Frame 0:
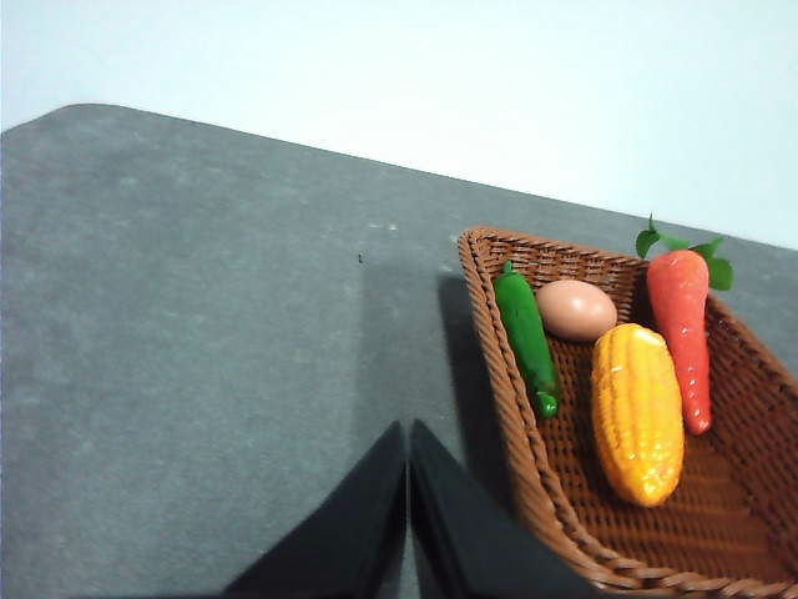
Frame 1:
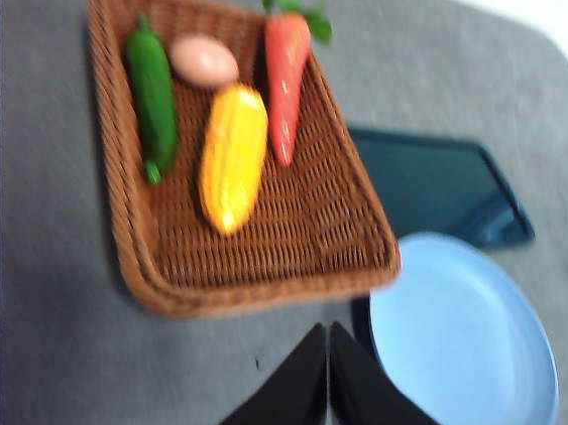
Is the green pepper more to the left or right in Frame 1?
Left
